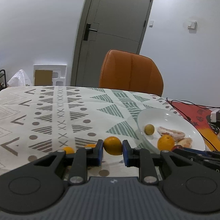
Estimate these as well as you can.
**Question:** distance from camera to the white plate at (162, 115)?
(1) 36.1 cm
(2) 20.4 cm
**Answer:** (1)

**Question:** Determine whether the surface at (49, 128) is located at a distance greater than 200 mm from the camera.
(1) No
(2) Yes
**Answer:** (2)

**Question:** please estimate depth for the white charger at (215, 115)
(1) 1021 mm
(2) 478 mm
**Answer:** (2)

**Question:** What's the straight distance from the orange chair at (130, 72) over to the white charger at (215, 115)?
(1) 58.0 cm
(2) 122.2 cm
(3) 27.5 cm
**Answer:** (1)

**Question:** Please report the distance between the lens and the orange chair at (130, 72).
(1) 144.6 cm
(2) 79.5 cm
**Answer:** (2)

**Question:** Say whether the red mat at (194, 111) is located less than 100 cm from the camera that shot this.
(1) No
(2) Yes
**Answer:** (2)

